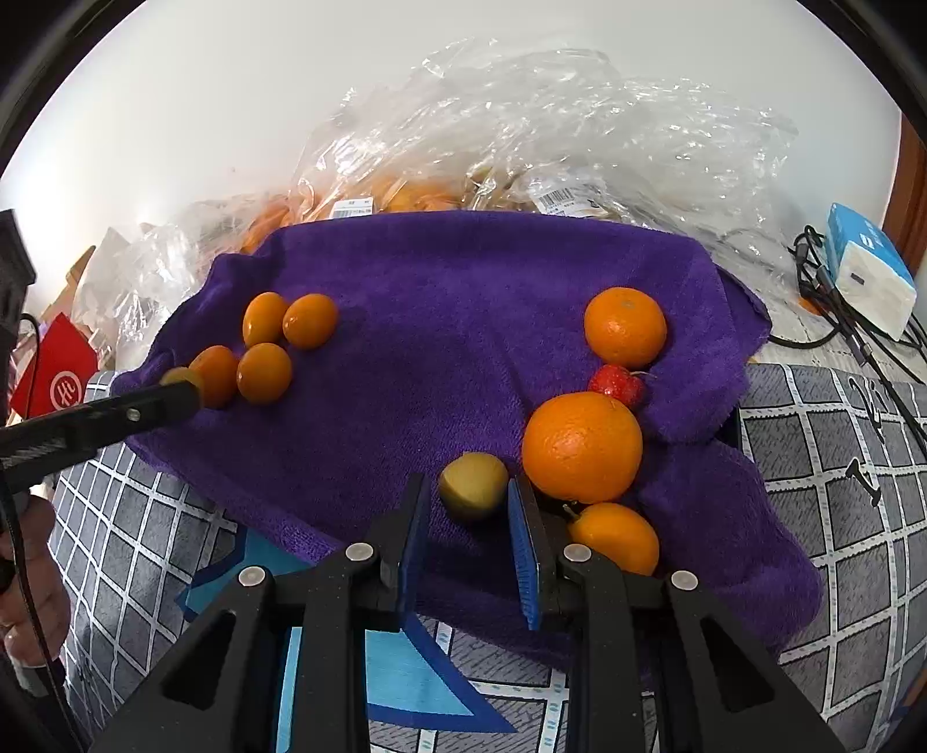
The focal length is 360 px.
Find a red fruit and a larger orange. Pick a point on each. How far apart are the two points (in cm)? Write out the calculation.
Red fruit: pixel (613, 380), depth ≈ 13.2 cm
Larger orange: pixel (580, 445), depth ≈ 10.1 cm
Difference in the image plane ≈ 3.1 cm
Depth difference = 13.2 − 10.1 = 3.1 cm
Straight-line distance = √(difference in the image plane² + depth difference²) = √(3.1² + 3.1²) = 4.4 cm
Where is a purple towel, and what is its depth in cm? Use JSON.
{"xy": [458, 333], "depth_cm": 18.7}
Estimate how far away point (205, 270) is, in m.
0.250
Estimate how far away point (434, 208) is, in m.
0.247
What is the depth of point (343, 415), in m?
0.167
